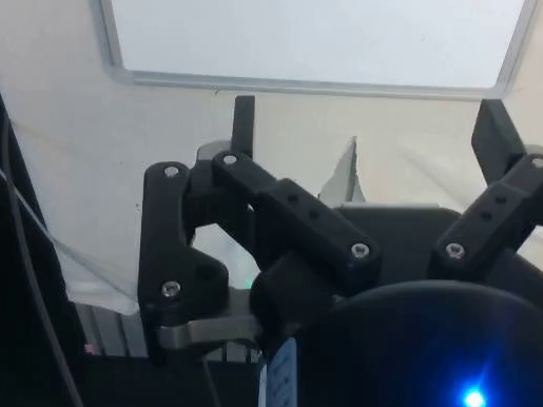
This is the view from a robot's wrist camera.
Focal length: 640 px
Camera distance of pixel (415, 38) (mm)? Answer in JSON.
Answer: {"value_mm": 593}
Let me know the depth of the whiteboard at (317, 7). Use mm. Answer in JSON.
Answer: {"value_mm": 572}
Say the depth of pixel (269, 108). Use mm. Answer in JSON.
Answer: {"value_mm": 660}
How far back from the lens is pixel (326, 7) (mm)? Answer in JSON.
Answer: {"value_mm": 571}
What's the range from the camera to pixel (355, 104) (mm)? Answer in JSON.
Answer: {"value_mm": 653}
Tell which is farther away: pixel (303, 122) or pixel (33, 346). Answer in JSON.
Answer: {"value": "pixel (33, 346)"}
